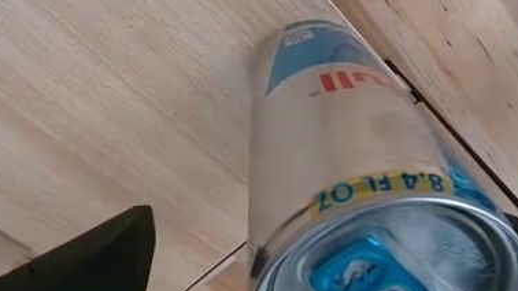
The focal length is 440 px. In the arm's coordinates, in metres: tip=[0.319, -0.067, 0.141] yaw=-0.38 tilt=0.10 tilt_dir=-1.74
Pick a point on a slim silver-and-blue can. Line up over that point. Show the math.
Slim silver-and-blue can: at (365, 176)
Spot straight below the gripper: (326, 224)
Offset right in the image ~ 0.003 m
Offset up in the image ~ 0.026 m
Image right, in the arm's axes = (cos(yaw), sin(yaw)) = (cos(-0.38), sin(-0.38)) = (0.929, -0.371)
Image up, in the arm's axes = (-sin(yaw), cos(yaw)) = (0.371, 0.929)
Move = offset right * image right + offset up * image up = 0.003 * (0.929, -0.371) + 0.026 * (0.371, 0.929) = (0.012, 0.023) m
Goal = tip + move = (0.319, -0.067) + (0.012, 0.023) = (0.331, -0.044) m
Length of the move = sqrt(0.012**2 + 0.023**2) = 0.026 m
Lined up already (within 0.02 m)? 0.026 >= 0.02, so no
